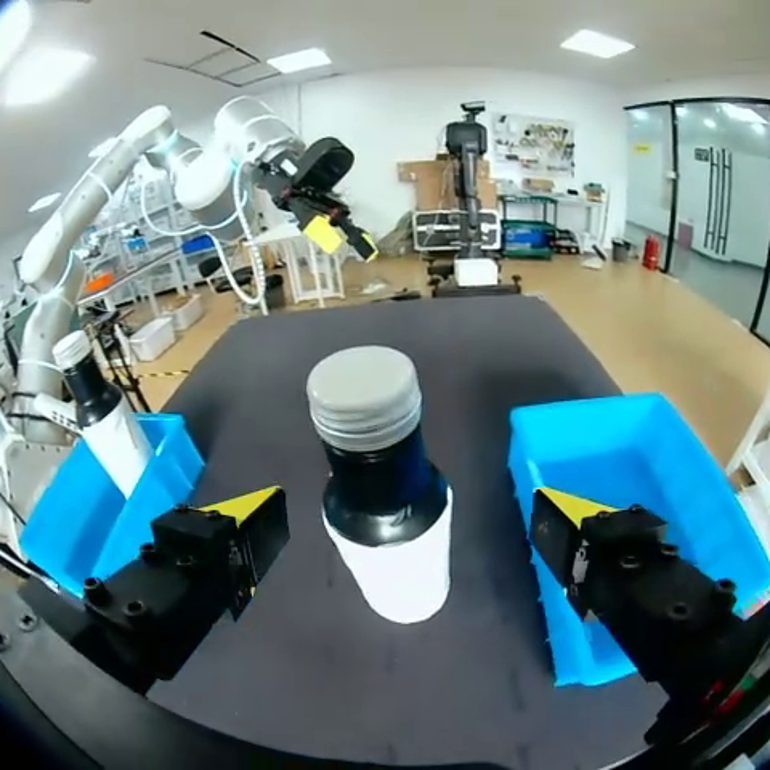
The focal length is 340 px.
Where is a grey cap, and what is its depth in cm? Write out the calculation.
Location: (363, 389)
Opposite edges: (310, 409), (418, 389)
Span in pixels = √((418 − 310)² + (409 − 389)²) = 110 px
Physical span ≈ 3.8 cm
Depth = focal length × physical span / span in pixels = 340 × 3.8 / 110 = 11.7 cm
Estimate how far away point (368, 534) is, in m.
0.131
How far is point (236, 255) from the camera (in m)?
3.406
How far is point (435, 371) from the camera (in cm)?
47.3
